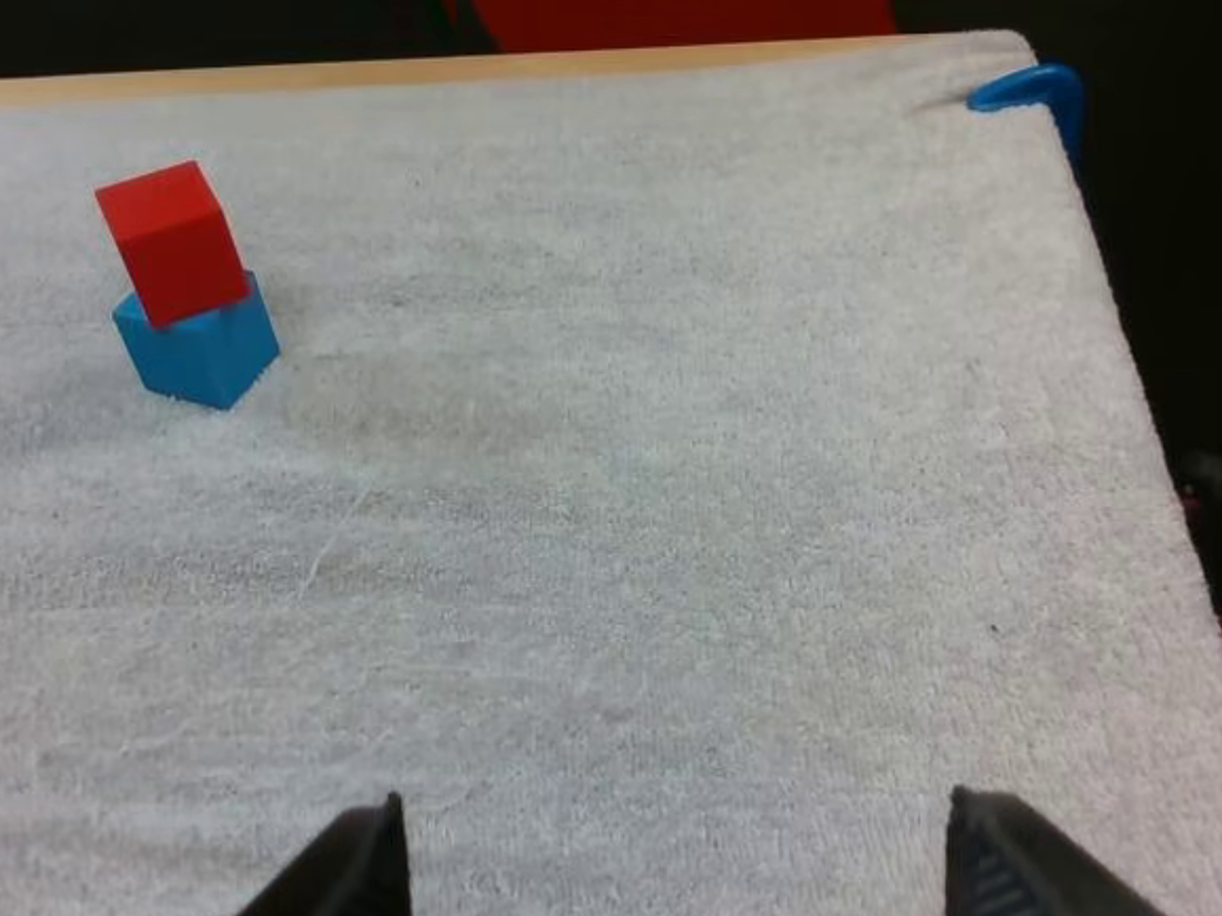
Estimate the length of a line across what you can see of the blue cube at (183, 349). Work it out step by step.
True size ≈ 5.4 cm
Edges: (133, 359), (273, 334)
Size in pixels = √((273 - 133)² + (359 - 334)²) = 142 px
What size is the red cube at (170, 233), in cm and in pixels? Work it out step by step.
True size ≈ 5.4 cm
Edges: (148, 174), (199, 311)
Size in pixels = √((199 - 148)² + (311 - 174)²) = 146 px
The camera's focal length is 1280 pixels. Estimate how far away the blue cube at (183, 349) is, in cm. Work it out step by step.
Depth = focal length × true size / size in pixels = 1280 × 5.4 / 142 = 48.7 cm
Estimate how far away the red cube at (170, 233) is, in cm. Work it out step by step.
Depth = focal length × true size / size in pixels = 1280 × 5.4 / 146 = 47.3 cm
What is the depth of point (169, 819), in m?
0.383
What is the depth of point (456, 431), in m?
0.495
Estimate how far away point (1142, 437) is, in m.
0.468
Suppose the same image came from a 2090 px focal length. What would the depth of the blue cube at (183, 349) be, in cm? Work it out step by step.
Depth = focal length × true size / size in pixels = 2090 × 5.4 / 142 = 79.5 cm
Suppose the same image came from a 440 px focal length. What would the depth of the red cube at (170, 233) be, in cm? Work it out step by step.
Depth = focal length × true size / size in pixels = 440 × 5.4 / 146 = 16.3 cm
